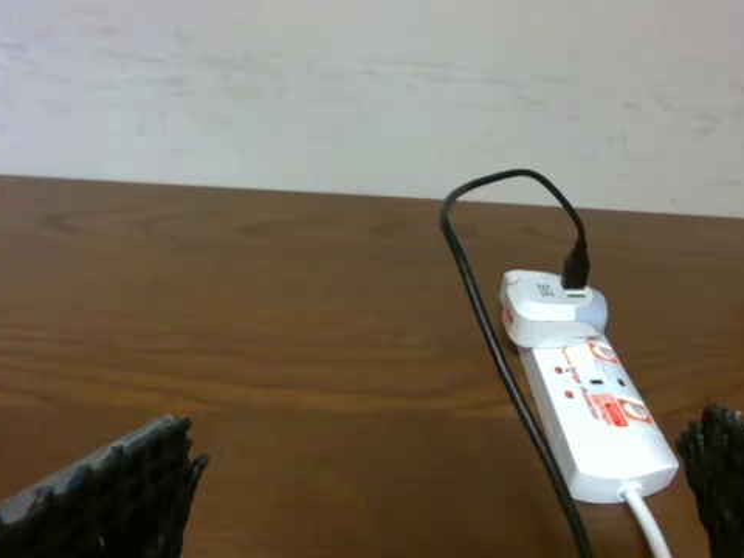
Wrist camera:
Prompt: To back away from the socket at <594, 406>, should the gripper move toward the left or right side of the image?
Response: left

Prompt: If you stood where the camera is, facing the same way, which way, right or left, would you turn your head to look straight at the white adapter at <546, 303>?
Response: right

